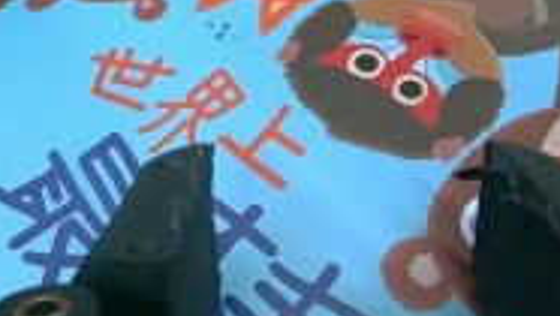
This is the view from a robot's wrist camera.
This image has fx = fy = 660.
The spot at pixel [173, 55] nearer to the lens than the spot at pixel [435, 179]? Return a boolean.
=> False
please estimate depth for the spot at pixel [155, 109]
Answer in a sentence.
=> From the viewpoint of this photo, the spot at pixel [155, 109] is 13.2 cm away.
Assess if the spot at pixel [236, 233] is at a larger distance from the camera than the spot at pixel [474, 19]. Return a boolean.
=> False
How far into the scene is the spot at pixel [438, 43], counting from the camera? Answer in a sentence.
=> Looking through the camera, the spot at pixel [438, 43] is about 13.4 cm away.
